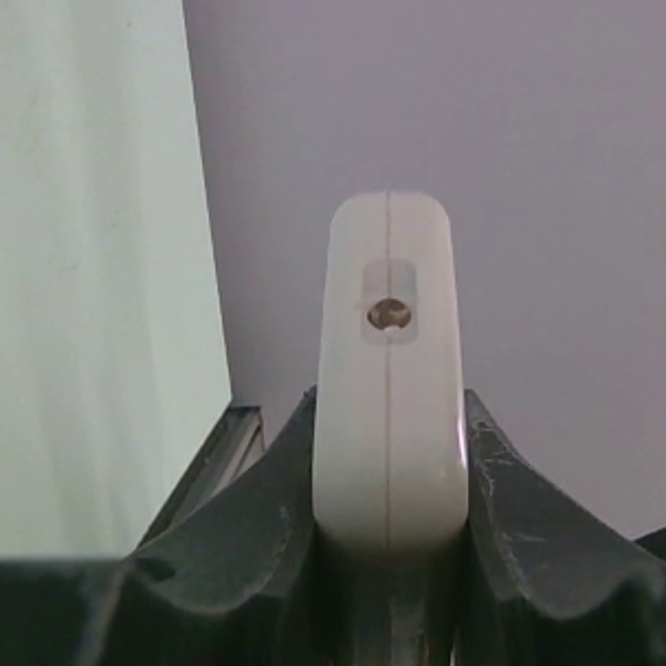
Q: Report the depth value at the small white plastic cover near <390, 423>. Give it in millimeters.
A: 94
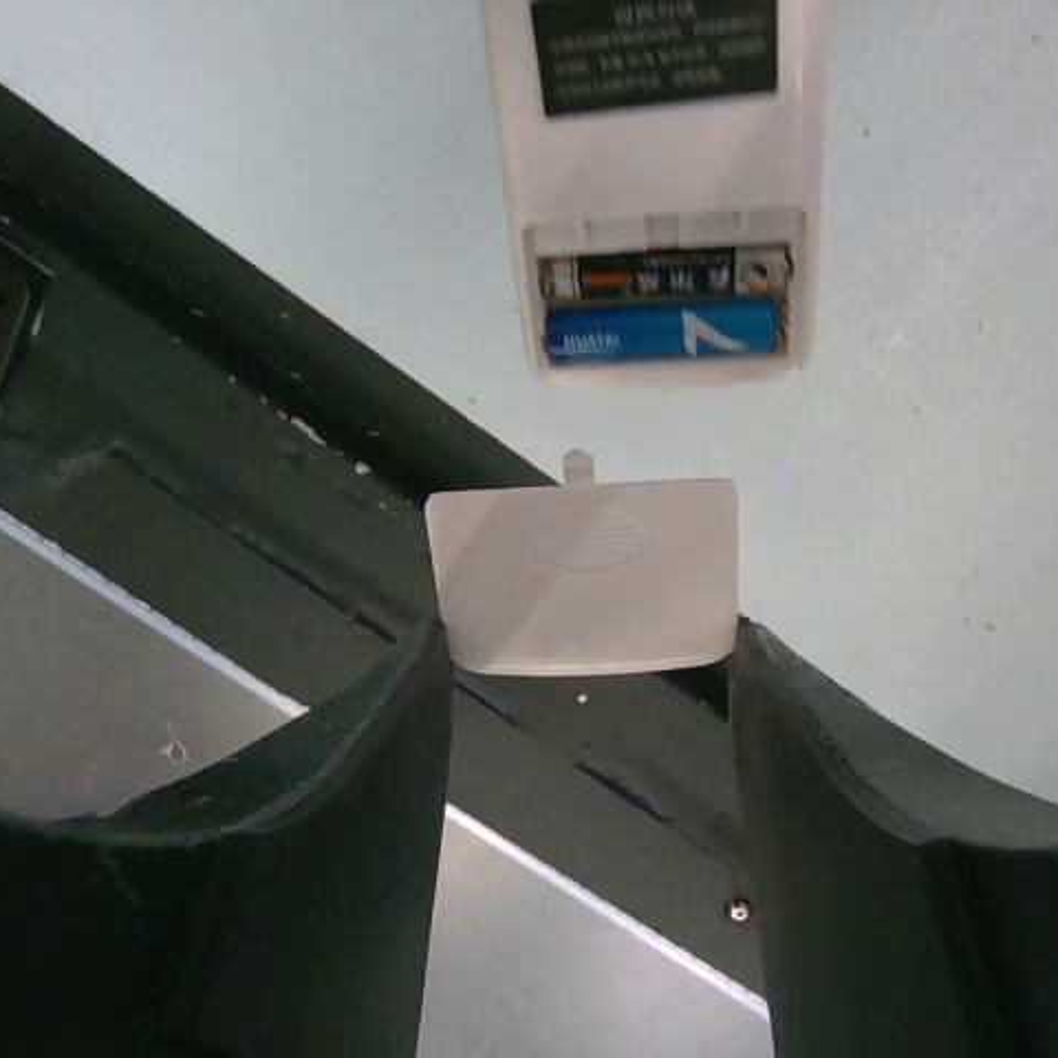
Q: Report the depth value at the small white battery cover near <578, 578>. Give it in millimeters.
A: 137
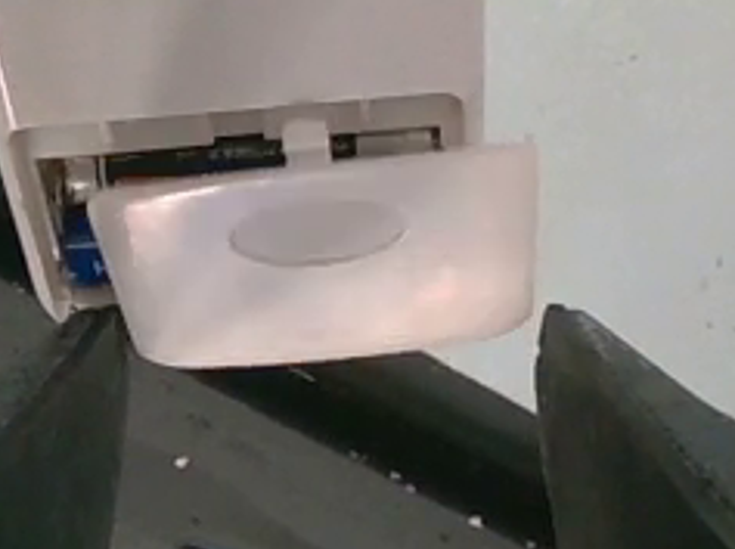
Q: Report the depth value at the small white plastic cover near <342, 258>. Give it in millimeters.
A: 131
